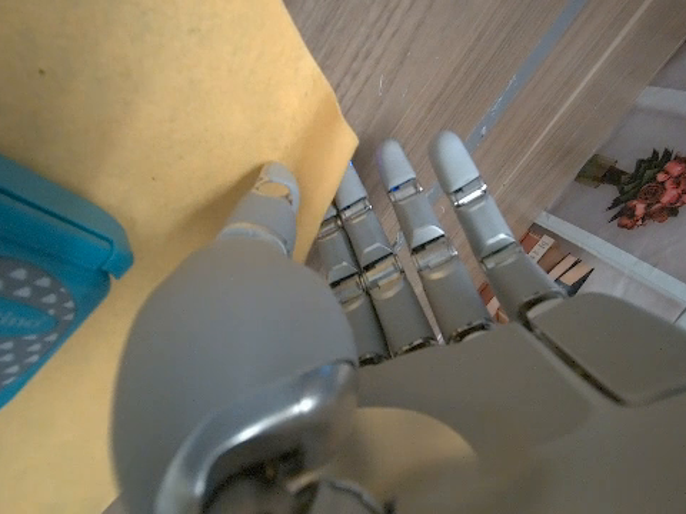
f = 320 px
Prompt: distance the spot at pixel x=275, y=20 and the spot at pixel x=119, y=104
In inches, please. Just the number.
Response: 2.3

Prompt: Guess how far the spot at pixel x=540, y=247 is from the lens. In inches, please. Just the number.
Response: 16.6

Prompt: Check whether the spot at pixel x=380, y=53 lies at a greater depth than the spot at pixel x=609, y=209. Reply YES or NO.
Response: NO

Prompt: Between the spot at pixel x=540, y=247 and the spot at pixel x=469, y=84, what's the distance? In inches, please. Just the number.
Response: 11.9

Prompt: Which is the more faraway one, the spot at pixel x=583, y=243 or the spot at pixel x=275, y=20?
Response: spot at pixel x=583, y=243

Prompt: Tell me: the spot at pixel x=119, y=104 or the spot at pixel x=469, y=84, which is nearer the camera?
Response: spot at pixel x=119, y=104

Prompt: Estimate, in the real 3D scene, the distance from the spot at pixel x=380, y=53 to the spot at pixel x=583, y=243. In inches, please. Just the number.
Response: 15.0

